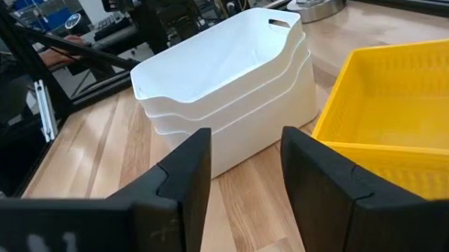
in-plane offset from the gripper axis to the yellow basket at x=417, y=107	19.6 centimetres to the right / 6.8 centimetres down
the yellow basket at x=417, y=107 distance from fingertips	27.5 centimetres
